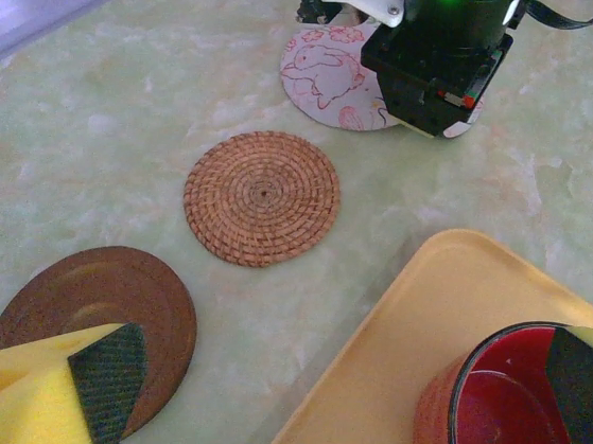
- If this photo were printed on thin paper, held up to a light and viewed from the back, on which side would the brown coaster near x=96, y=302 be: right or left?
= right
- If you push the red cup near x=499, y=392 toward the centre of the photo, on which side of it are you, right or left?
= right
- Suppose the brown coaster near x=96, y=302 gets nudged to the right in the picture; would it end up more centred?
= yes
- With the camera held level facing north, which way from centre lies the red cup near x=499, y=392, west or east?
= east
